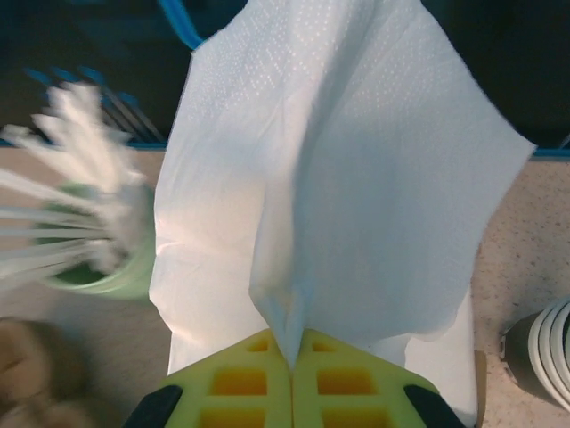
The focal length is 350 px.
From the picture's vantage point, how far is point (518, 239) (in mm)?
358

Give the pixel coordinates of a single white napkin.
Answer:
[329,177]

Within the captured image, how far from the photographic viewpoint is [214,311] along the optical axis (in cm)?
12.1

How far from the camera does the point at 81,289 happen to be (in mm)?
258

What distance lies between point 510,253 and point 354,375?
1.171 ft

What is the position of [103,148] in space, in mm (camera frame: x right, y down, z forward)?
(-138, -52, 262)

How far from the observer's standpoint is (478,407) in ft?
0.891

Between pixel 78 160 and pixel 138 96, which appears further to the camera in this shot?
pixel 138 96

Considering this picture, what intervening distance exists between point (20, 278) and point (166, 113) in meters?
0.267

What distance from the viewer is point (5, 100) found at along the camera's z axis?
45.5 cm

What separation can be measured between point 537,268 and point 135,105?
0.482 meters

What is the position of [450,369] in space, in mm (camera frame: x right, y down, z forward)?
(137, 127, 289)

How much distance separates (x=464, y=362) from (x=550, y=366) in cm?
8.0

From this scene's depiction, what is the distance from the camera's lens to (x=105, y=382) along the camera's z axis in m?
0.380

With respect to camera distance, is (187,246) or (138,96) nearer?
(187,246)

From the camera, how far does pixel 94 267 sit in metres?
0.296

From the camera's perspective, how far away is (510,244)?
35.7cm
